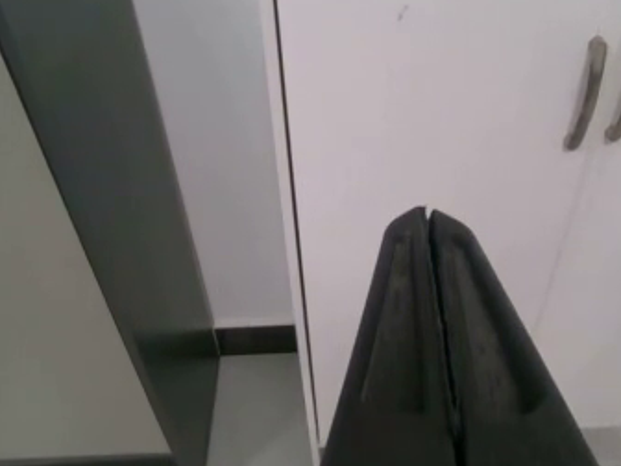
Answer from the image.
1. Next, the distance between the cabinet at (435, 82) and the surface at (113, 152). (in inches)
About 12.6 in
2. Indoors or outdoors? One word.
Indoors
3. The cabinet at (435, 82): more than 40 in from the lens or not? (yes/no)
No
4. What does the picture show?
A black gripper points toward a white cabinet door, with a narrow gap between the cabinet and a grey piece of furniture on the left.
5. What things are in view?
A white cabinet with metal handles, a grey piece of furniture, a wall with a dark baseboard, a grey floor and black gripper fingers.
